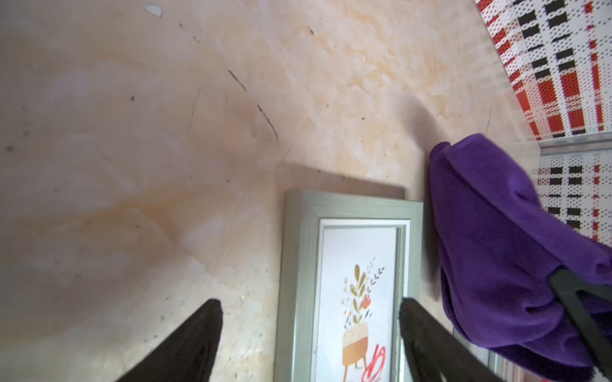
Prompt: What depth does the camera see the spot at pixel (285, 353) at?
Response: About 14.0 centimeters from the camera.

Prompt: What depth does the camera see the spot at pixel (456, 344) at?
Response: About 6.8 centimeters from the camera.

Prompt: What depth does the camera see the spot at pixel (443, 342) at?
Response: About 6.8 centimeters from the camera.

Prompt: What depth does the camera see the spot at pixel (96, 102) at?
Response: About 9.8 centimeters from the camera.

